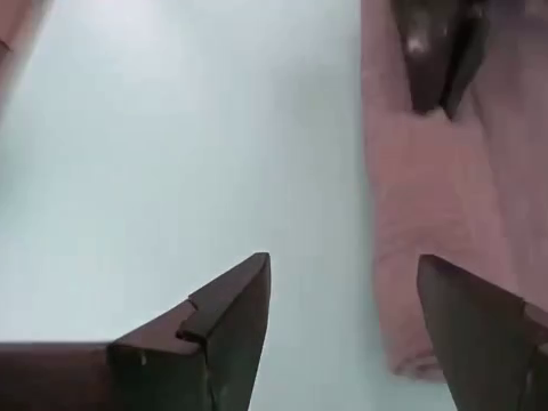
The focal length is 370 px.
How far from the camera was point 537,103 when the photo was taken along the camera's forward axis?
0.211 m

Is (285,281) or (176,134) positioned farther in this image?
(176,134)

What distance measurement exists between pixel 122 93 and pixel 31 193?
0.369 feet

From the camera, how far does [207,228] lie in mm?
253

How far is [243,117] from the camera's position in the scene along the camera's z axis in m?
0.289

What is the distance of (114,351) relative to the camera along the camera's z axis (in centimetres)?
3.7

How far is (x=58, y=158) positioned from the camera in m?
0.328

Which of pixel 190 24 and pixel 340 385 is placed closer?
pixel 340 385

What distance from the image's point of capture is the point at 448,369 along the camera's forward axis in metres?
0.084

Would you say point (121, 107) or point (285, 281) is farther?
point (121, 107)

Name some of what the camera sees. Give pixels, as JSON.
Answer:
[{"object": "roll", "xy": [432, 228]}]

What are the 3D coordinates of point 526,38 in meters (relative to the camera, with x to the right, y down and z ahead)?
(0.164, -0.108, 0.225)

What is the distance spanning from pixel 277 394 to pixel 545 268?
0.493ft

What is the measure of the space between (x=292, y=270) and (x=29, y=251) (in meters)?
0.207

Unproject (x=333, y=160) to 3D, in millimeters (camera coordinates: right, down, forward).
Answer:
(40, -30, 246)

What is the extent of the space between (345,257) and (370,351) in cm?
5.3

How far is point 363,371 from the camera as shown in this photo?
182 mm

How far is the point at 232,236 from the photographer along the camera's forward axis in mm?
244
